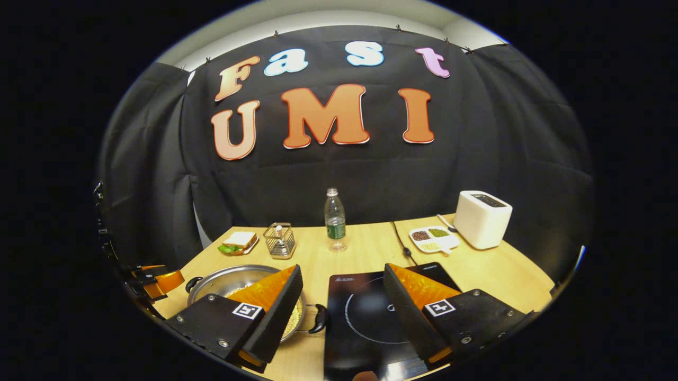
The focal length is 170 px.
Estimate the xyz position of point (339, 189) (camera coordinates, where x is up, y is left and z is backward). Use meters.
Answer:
(0.025, 0.001, -0.772)

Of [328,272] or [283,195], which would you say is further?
[283,195]

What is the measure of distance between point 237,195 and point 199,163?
344 millimetres

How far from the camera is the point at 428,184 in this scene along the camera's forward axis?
0.761 meters

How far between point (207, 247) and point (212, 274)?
343 millimetres

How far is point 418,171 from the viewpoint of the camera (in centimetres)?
74.2

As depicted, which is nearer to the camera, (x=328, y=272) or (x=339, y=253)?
(x=328, y=272)

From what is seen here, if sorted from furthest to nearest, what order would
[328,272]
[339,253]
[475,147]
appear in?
[475,147] → [339,253] → [328,272]

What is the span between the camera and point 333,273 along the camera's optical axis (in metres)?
0.430

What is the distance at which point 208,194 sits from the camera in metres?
0.784

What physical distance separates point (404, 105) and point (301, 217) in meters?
0.793

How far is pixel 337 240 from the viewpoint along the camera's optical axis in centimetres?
52.7

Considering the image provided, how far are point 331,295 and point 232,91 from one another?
1061 millimetres

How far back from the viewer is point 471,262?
35.5cm

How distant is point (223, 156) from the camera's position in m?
0.710

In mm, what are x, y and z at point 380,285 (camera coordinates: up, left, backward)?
(-215, -83, -300)

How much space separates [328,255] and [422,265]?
0.297m

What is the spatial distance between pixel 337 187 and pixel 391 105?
507 millimetres

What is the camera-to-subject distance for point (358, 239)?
613 millimetres

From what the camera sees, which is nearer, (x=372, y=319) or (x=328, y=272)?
(x=372, y=319)

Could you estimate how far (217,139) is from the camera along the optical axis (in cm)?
67.8

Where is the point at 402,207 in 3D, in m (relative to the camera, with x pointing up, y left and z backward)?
(-0.070, -0.308, -0.793)

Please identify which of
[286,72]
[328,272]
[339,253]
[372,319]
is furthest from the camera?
[286,72]
